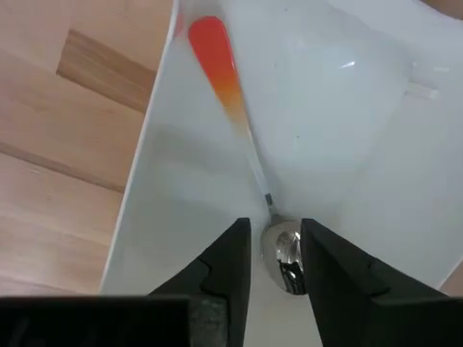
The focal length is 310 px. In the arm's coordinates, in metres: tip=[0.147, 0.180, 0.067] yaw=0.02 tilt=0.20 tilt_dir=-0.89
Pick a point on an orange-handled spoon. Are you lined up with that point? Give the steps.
Orange-handled spoon: pixel (228, 81)
Where the gripper would land: (250, 145)
Offset right in the picture ~ -0.011 m
Offset up in the picture ~ 0.035 m
Picture right, in the arm's axes = (cos(yaw), sin(yaw)) = (cos(0.02), sin(0.02)) = (1.000, 0.020)
Picture up, in the arm's axes = (-sin(yaw), cos(yaw)) = (-0.020, 1.000)
Move = offset right * picture right + offset up * picture up = -0.011 * (1.000, 0.020) + 0.035 * (-0.020, 1.000) = (-0.012, 0.035) m
Target = tip + move = (0.147, 0.180) + (-0.012, 0.035) = (0.135, 0.215) m
Distance to move = sqrt((-0.012)**2 + 0.035**2) = 0.037 m
Lined up (within 0.02 m)? 0.037 >= 0.02, so no
